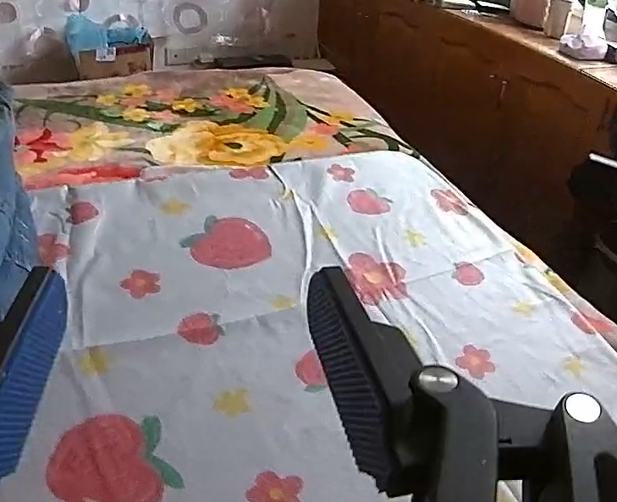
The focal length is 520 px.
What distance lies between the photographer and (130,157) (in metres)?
1.089

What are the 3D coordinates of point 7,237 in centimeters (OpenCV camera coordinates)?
(-21.8, -0.3, 33.7)

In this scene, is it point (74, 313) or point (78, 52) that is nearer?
point (74, 313)

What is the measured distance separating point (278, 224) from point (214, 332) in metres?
0.154

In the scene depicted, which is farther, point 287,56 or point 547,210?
point 287,56

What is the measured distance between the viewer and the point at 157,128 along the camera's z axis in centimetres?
122.5

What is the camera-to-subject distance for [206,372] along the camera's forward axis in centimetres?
36.1

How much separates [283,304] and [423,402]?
1.141 ft

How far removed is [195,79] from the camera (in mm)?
1476

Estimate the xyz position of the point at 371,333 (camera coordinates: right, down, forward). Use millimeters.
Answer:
(13, 16, 102)

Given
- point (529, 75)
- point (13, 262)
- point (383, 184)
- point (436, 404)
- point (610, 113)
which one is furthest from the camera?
point (529, 75)

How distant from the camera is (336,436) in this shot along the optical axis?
0.336 m

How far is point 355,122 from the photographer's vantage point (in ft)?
4.554

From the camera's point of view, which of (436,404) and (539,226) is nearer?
(436,404)

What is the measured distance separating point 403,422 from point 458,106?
180.2 centimetres

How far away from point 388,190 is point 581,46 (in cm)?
117.4

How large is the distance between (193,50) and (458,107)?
3.754ft

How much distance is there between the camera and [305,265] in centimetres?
47.2

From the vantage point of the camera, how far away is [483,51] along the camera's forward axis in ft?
5.101

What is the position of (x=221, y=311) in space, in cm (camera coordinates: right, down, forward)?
(-6.8, 4.8, 41.1)

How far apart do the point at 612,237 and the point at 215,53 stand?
5.765 ft

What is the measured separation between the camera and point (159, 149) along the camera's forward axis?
1142mm

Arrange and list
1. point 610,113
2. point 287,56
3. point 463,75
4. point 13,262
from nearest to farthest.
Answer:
1. point 13,262
2. point 610,113
3. point 463,75
4. point 287,56
